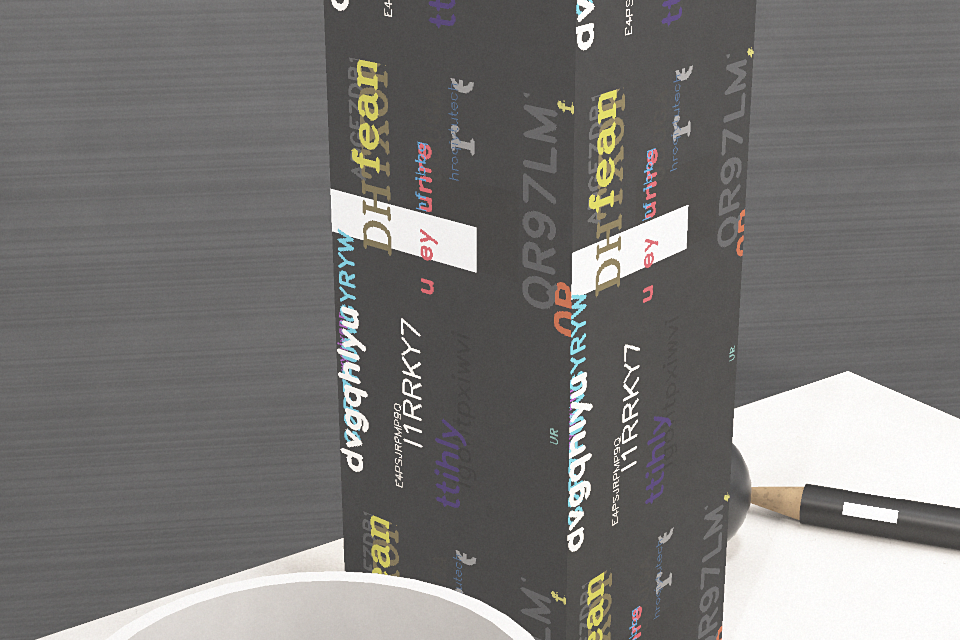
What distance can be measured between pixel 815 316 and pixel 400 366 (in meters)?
0.449

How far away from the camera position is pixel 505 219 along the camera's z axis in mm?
370

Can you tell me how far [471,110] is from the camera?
367mm

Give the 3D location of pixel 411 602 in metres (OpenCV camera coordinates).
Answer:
(-0.011, 0.046, 0.282)

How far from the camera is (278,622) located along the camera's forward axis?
0.285 metres

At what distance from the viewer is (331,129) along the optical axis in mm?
397

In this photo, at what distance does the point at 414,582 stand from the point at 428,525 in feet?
0.429

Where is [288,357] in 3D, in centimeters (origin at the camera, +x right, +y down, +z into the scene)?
(-8.7, 1.7, 79.1)

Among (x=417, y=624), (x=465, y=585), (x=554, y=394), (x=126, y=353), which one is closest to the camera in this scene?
(x=417, y=624)

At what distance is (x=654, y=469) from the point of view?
406 millimetres

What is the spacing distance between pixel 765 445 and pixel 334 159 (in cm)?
23.7

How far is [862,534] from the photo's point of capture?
0.524 m

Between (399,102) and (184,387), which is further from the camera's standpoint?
(184,387)

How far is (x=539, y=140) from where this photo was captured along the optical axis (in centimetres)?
35.7

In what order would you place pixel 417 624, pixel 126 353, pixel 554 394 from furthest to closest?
pixel 126 353 → pixel 554 394 → pixel 417 624

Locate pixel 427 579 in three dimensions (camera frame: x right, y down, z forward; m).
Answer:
(-0.013, 0.062, 0.420)

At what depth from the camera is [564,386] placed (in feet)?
1.222

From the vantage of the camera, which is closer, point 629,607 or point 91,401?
point 629,607

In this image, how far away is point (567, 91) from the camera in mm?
349

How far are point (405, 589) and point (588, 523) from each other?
0.114m

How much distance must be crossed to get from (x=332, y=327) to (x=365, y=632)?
1.662 ft

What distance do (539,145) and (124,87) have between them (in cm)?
41.8

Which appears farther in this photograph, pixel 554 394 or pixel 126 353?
pixel 126 353
